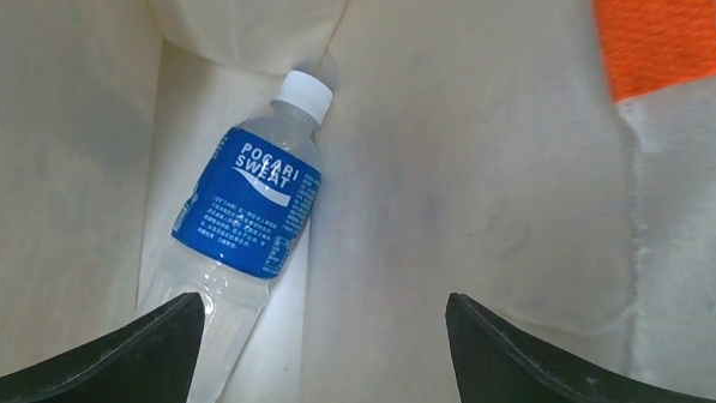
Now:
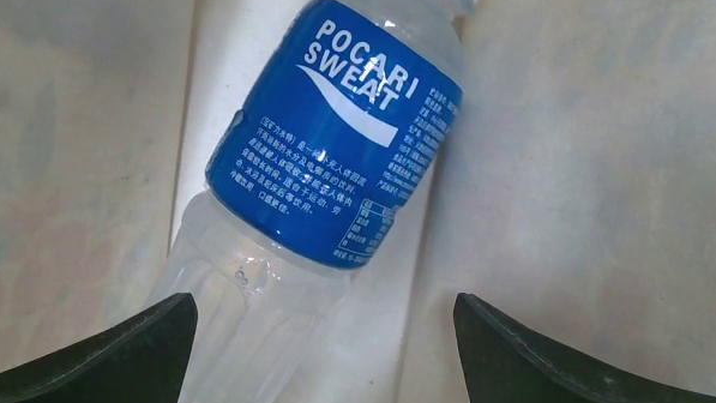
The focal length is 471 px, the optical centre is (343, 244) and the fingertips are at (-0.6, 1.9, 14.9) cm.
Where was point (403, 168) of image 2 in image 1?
[295, 217]
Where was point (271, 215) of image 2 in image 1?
[225, 250]
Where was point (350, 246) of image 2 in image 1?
[271, 264]
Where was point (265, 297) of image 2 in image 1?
[223, 300]
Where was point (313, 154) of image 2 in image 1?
[247, 214]
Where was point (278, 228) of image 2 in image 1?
[230, 257]
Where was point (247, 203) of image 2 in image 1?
[209, 245]
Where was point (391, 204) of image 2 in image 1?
[290, 238]
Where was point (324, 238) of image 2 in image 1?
[256, 260]
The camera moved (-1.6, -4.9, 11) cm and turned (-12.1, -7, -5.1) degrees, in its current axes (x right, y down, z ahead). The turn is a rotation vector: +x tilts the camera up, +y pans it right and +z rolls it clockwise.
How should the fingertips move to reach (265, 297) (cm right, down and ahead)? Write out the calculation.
In image 1: (223, 300)
Lens distortion: small
Corrected for the turn = (223, 300) rotated by (12.1, 7, 5.1) degrees = (283, 192)
Parallax in y = 192 - 297 = -105 px
Pixels from centre = 192 - 244 = -52 px
Depth = (focal length * move down - pixels from centre * move ahead) / parallax = (471 * (-4.9) - (-52) * 11) / (-105) = (-2307.9 - (-572)) / (-105) = -1735.9 / (-105) = 16.5 cm
Right of the camera = (x - centre x) * depth / focal length = (265 - 343) * 16.5 / 471 = -2.7 cm
Down from the camera = (y - centre y) * depth / focal length = (297 - 244) * 16.5 / 471 = 1.9 cm
From the fingertips = (right, down, depth) - fingertips = (-2.7, 1.9, 16.5) - (-0.6, 1.9, 14.9) = (-2.1, 0.0, 1.6) cm
Is that point where the fingertips would close? maybe
